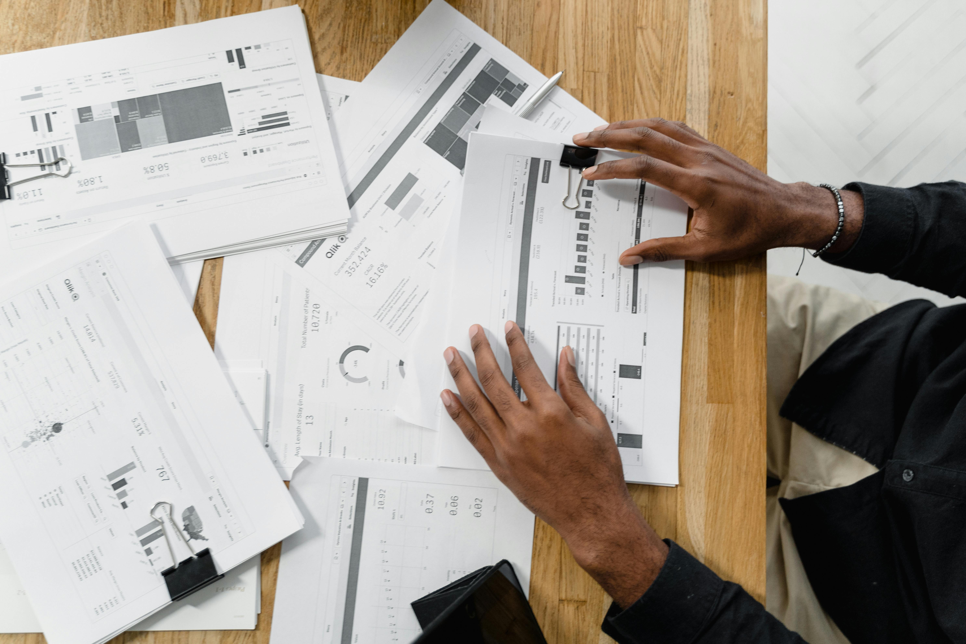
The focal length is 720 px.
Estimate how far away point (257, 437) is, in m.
0.61
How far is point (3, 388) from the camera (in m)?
0.60
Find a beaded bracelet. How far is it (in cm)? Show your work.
Position in the image: (839, 219)
Endpoints: (826, 250), (838, 189)
Size in pixels = sqrt((838 - 826)^2 + (250 - 189)^2) = 62 px
Physical size: about 5.5 cm
Distance from the camera = focal length * physical size / size in pixels = 720 * 5.5 / 62 = 63.9 cm
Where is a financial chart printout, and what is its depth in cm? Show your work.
Position in the image: (573, 290)
Endpoints: (492, 136), (674, 481)
Size in pixels = sqrt((674 - 492)^2 + (481 - 136)^2) = 390 px
Physical size: about 34.5 cm
Distance from the camera = focal length * physical size / size in pixels = 720 * 34.5 / 390 = 63.7 cm
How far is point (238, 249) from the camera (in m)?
0.64
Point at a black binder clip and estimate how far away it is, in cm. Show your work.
Position in the image: (187, 567)
Endpoints: (159, 502), (196, 590)
Size in pixels = sqrt((196 - 159)^2 + (590 - 502)^2) = 95 px
Physical size: about 7.8 cm
Distance from the camera = focal length * physical size / size in pixels = 720 * 7.8 / 95 = 59.1 cm
